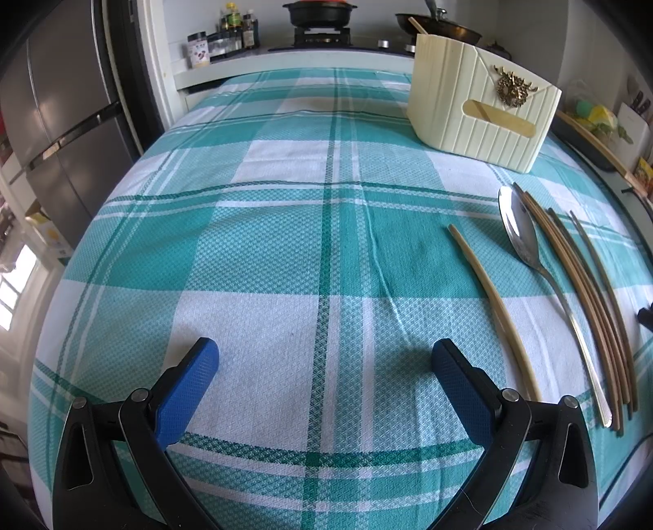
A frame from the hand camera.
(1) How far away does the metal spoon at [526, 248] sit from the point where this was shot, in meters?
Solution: about 0.137 m
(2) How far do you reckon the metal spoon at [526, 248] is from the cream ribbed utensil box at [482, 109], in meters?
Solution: about 0.147 m
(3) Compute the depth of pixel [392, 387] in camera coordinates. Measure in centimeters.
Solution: about 9.9 cm
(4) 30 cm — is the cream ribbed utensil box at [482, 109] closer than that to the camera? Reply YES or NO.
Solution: YES
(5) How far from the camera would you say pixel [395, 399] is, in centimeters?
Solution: about 9.6 cm
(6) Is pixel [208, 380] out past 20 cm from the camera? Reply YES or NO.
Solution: NO
